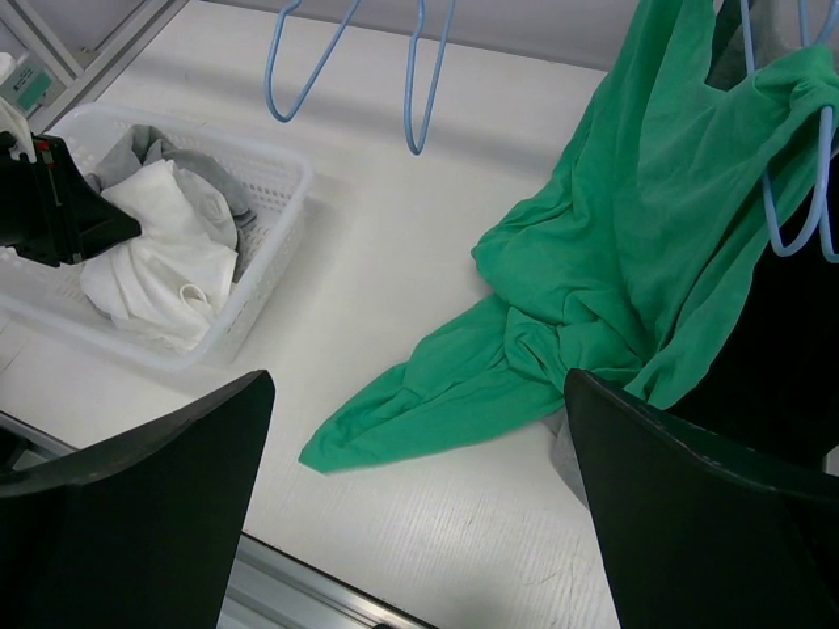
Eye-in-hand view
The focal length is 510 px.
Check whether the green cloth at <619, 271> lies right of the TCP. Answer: Yes
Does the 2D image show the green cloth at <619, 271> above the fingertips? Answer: Yes
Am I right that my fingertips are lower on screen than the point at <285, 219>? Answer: Yes
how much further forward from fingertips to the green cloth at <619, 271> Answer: About 264 mm
